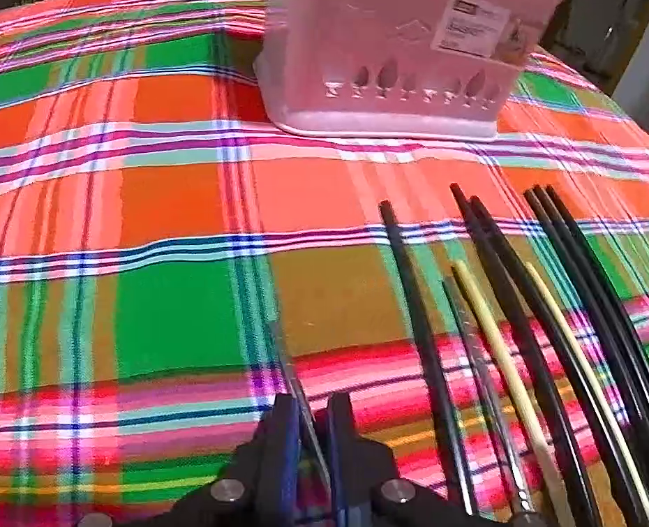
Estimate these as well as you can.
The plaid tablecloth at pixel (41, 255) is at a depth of fourteen centimetres.
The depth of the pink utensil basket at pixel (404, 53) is nineteen centimetres.
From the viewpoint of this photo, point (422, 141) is twenty-three centimetres away.
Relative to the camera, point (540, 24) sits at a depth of nineteen centimetres.
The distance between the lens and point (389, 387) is thirteen centimetres.
